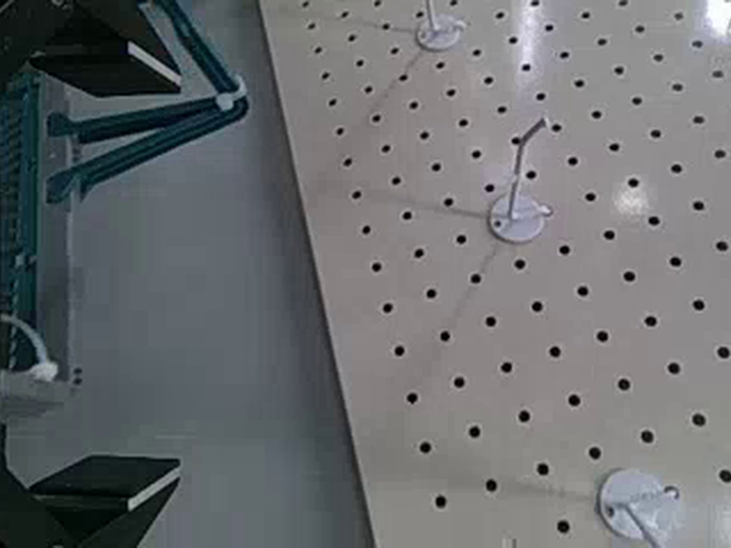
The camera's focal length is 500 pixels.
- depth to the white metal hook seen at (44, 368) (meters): 0.224
